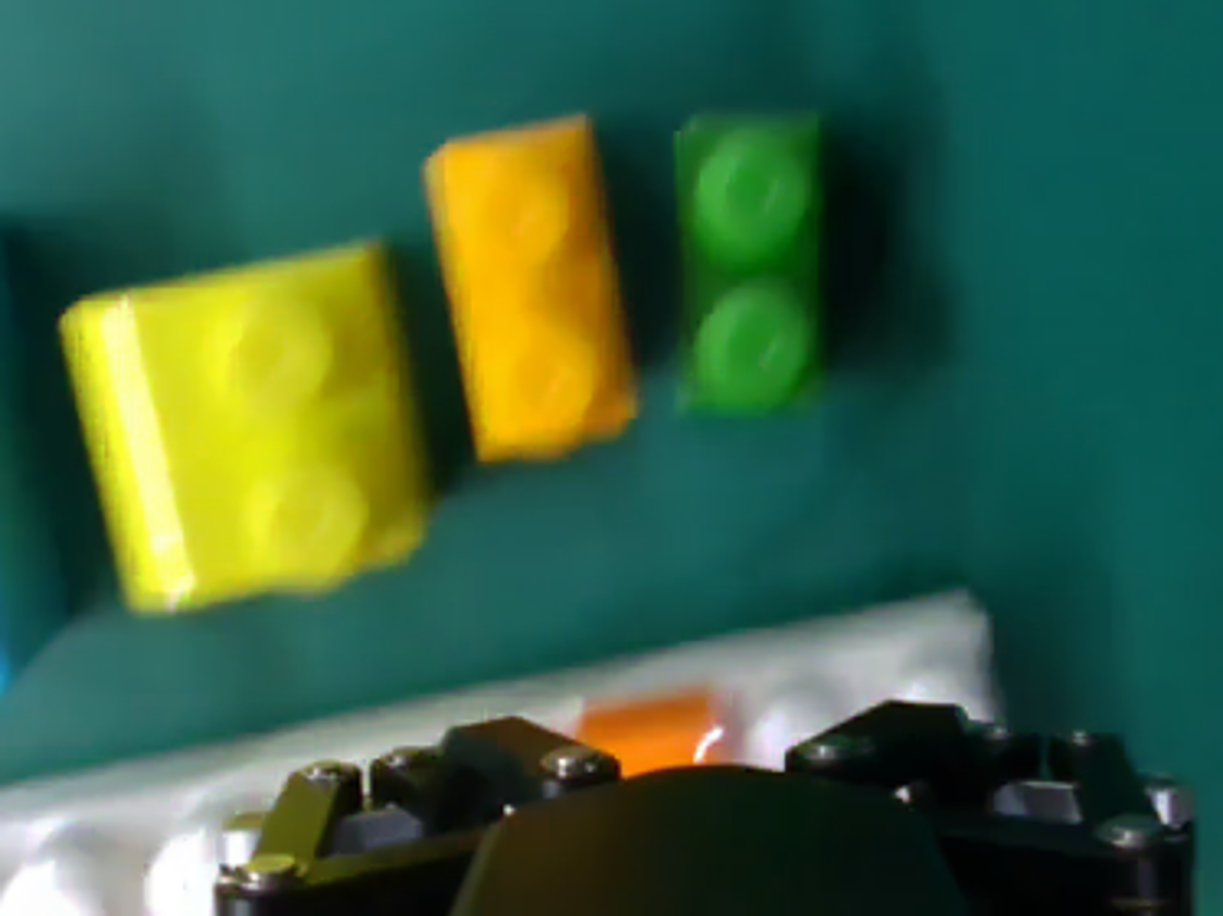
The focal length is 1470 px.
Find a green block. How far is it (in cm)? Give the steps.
Location: (747, 152)
Edges: (746, 117), (758, 411)
Size in the image = √((758 − 746)² + (411 − 117)²) = 294 px
True size ≈ 6.0 cm
Depth = focal length × true size ÷ size in the image = 1470 × 6.0 ÷ 294 = 30.0 cm
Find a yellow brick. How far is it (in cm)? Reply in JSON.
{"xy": [237, 364], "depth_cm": 27.4}
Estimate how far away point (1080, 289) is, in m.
0.340
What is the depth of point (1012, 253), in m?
0.338
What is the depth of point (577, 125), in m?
0.326
